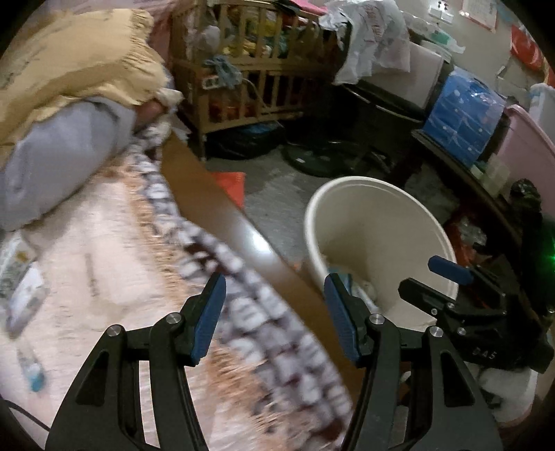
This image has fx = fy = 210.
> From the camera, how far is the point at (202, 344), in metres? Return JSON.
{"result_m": 0.07}
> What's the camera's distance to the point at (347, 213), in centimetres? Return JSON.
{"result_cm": 38}
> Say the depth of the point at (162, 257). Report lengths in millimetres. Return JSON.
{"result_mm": 195}
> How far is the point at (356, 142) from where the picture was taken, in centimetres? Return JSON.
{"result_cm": 118}
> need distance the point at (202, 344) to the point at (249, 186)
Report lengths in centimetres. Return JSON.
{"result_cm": 92}
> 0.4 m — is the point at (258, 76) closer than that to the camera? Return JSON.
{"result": false}
